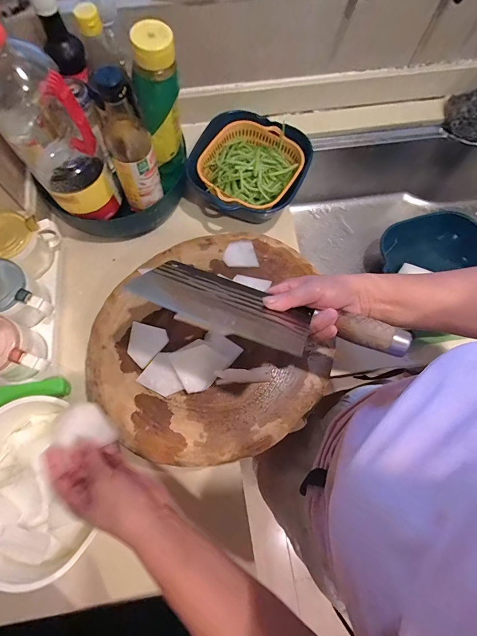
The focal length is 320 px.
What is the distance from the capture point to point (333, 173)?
84.0 centimetres

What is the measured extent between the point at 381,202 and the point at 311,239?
215 mm

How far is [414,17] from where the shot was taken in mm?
701

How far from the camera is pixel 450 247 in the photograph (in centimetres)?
80.8

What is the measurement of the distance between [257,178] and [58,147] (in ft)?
1.05

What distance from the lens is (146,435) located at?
42.6 cm

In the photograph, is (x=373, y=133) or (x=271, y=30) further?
(x=373, y=133)

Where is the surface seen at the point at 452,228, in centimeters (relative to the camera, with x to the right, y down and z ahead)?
(50.2, -20.9, 78.4)

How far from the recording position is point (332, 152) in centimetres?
76.4

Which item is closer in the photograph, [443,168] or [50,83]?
[50,83]

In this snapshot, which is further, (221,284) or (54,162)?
(54,162)

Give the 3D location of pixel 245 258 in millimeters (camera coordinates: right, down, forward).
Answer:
(11, -92, 513)

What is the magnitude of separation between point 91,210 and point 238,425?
41.7 cm

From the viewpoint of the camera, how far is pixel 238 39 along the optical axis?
1.940 feet

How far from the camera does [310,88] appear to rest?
2.252 ft

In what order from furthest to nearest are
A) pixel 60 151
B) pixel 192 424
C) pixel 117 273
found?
pixel 117 273
pixel 60 151
pixel 192 424

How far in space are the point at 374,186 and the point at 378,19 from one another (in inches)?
13.87

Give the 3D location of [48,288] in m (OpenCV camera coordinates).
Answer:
(-0.321, -0.049, 0.540)

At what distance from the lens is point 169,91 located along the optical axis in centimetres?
45.3

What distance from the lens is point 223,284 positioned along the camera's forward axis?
1.249ft

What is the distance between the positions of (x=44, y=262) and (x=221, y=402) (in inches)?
16.10

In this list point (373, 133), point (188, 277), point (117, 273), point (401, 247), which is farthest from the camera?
point (401, 247)

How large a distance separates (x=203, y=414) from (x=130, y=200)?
36.7 centimetres
